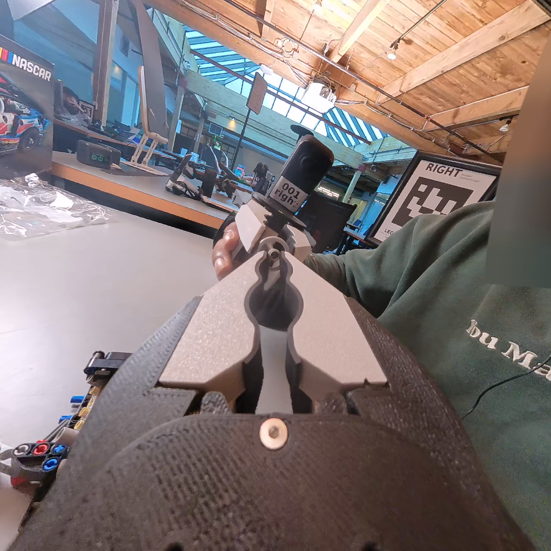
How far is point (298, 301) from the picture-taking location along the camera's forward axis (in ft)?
0.318

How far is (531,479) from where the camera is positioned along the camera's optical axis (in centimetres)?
15.4

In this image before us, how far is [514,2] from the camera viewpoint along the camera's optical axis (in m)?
2.529

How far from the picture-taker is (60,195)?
0.443m

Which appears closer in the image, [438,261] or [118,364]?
[118,364]

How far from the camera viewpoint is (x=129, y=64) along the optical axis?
4525 mm

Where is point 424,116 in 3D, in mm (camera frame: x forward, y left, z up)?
(4660, -3000, 3202)

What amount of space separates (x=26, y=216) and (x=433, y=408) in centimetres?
58.0

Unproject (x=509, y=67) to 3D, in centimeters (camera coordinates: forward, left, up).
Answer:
(314.5, -318.8, 283.3)

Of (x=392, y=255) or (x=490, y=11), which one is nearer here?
(x=392, y=255)

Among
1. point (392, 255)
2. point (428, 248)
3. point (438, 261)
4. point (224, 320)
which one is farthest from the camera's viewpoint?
point (392, 255)

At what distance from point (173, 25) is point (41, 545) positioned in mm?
7348

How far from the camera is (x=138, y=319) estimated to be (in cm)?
28.2

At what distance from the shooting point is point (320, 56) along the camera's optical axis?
12.928ft

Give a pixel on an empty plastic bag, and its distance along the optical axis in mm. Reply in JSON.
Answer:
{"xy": [38, 205], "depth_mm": 424}

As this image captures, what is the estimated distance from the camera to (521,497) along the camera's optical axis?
15.4cm

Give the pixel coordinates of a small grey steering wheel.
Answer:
(269, 245)

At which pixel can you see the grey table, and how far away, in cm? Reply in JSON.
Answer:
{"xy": [89, 283], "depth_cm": 31.0}

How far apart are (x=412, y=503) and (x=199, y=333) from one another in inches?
2.61

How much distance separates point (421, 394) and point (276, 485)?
0.143 feet
